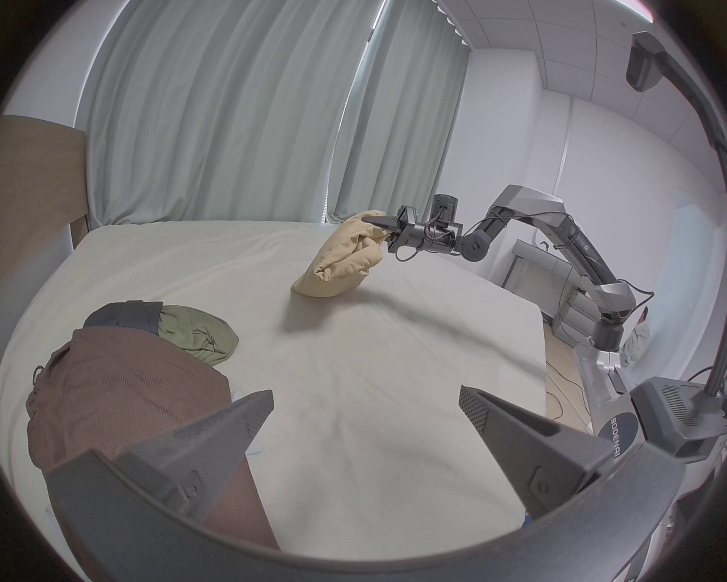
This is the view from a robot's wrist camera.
<question>How far is the spot at pixel (332, 135) located from the spot at pixel (315, 177) in mm?</question>
<answer>306 millimeters.</answer>
<question>distance camera the spot at pixel (277, 169)
(in mm)</question>
<answer>1026 millimeters.</answer>
<question>The spot at pixel (277, 169) is how far from the spot at pixel (291, 438) in mm?</question>
<answer>1297 millimeters.</answer>
<question>Checking: how far is the spot at pixel (348, 170) from the spot at pixel (545, 284) in mm?</question>
<answer>2554 millimeters.</answer>
<question>Is the spot at pixel (332, 135) out past 1600 millimeters from the camera?</question>
<answer>No.</answer>
